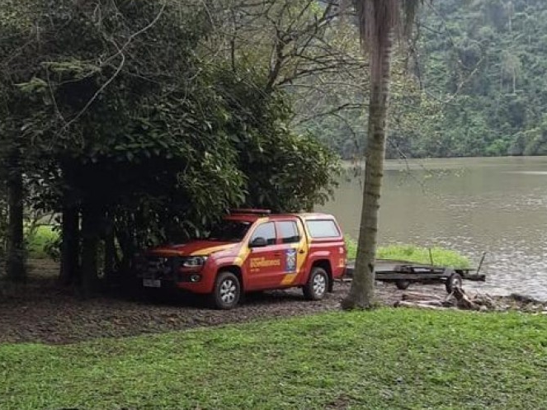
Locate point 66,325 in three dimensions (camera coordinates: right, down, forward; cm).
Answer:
(-274, 160, 1049)

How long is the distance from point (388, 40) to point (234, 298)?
15.3 feet

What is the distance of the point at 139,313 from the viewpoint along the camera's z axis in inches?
453

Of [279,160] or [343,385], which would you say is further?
[279,160]

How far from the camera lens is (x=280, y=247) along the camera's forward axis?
13.4 meters

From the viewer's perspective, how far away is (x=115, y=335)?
1023cm

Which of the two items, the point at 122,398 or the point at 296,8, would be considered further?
the point at 296,8

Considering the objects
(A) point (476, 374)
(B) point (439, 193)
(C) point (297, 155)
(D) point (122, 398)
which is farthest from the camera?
(B) point (439, 193)

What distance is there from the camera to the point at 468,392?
7141 mm

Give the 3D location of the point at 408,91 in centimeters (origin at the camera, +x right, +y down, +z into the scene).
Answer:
(314, -263, 1852)

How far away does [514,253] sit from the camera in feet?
91.1

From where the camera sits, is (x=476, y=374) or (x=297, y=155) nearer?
(x=476, y=374)

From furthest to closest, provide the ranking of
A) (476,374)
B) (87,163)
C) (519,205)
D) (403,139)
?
(519,205) → (403,139) → (87,163) → (476,374)

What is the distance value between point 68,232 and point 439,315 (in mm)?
6492

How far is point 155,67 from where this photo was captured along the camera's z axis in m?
11.3

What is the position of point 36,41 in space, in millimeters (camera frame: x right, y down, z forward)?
(-3270, -2256, 10921)

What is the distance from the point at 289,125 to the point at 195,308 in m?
5.30

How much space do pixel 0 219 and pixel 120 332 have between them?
2929 millimetres

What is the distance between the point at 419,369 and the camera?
775 centimetres

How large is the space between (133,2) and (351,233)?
22331mm

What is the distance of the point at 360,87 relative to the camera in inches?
691

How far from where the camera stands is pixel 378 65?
37.3 ft

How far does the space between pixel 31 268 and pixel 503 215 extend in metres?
26.9
